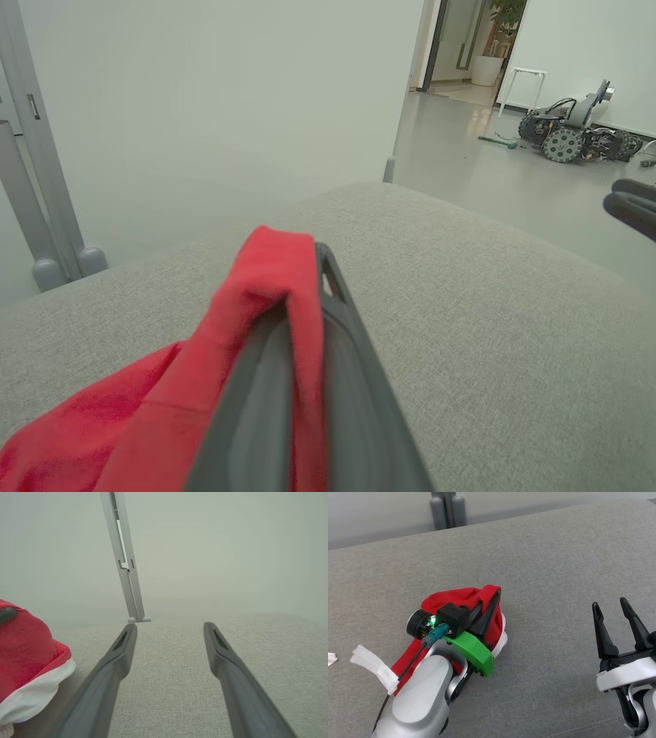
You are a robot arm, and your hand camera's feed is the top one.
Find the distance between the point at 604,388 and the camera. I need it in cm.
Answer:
Around 29.3 centimetres
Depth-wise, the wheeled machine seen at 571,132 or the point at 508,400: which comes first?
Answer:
The point at 508,400
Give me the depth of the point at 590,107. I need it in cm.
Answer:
Around 272.3 centimetres
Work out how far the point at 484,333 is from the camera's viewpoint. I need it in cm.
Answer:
Around 31.7 centimetres
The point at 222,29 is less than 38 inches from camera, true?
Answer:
Yes
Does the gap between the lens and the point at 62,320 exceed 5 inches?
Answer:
Yes
